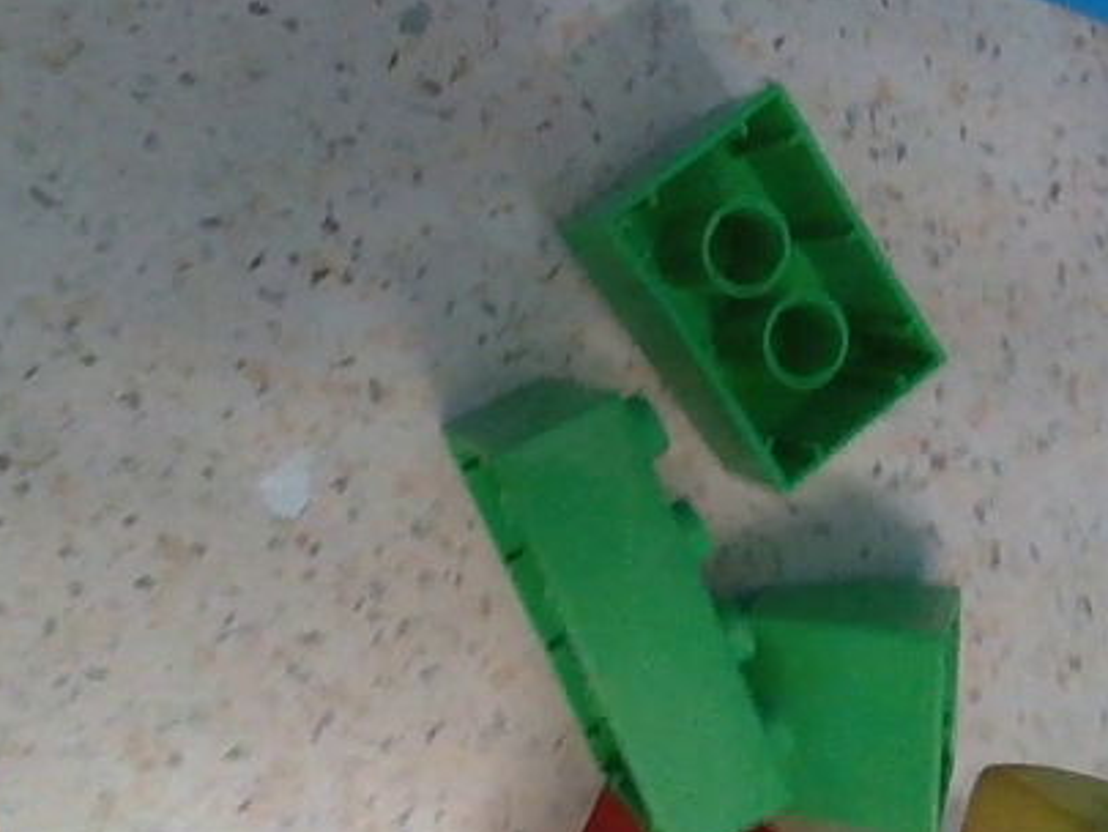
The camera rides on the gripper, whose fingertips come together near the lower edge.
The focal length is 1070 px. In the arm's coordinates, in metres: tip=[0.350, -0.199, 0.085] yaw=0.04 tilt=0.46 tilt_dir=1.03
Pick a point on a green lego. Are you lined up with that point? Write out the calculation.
Green lego: at (740, 266)
Spot straight below the gripper: (352, 613)
Gap right in the image ≈ 0.054 m
Gap up in the image ≈ 0.052 m
Image right, in the arm's axes = (cos(yaw), sin(yaw)) = (cos(0.04), sin(0.04)) = (0.999, 0.040)
Image up, in the arm's axes = (-sin(yaw), cos(yaw)) = (-0.040, 0.999)
Move = gap right × image right + gap up × image up = 0.054 × (0.999, 0.040) + 0.052 × (-0.040, 0.999) = (0.052, 0.054) m
Target = tip + move = (0.350, -0.199) + (0.052, 0.054) = (0.402, -0.145) m
Distance to move = √(0.052² + 0.054²) = 0.075 m
Lined up (within 0.02 m)? 0.075 ≥ 0.02, so no
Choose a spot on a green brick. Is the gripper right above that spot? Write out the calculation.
Green brick: at (854, 658)
Spot straight below the gripper: (352, 613)
Gap right in the image ≈ 0.069 m
Gap up in the image ≈ -0.005 m
Image right, in the arm's axes = (cos(yaw), sin(yaw)) = (cos(0.04), sin(0.04)) = (0.999, 0.040)
Image up, in the arm's axes = (-sin(yaw), cos(yaw)) = (-0.040, 0.999)
Move = gap right × image right + gap up × image up = 0.069 × (0.999, 0.040) + (-0.005) × (-0.040, 0.999) = (0.069, -0.002) m
Target = tip + move = (0.350, -0.199) + (0.069, -0.002) = (0.419, -0.201) m
Distance to move = √(0.069² + (-0.002)²) = 0.069 m
Lined up (within 0.02 m)? 0.069 ≥ 0.02, so no
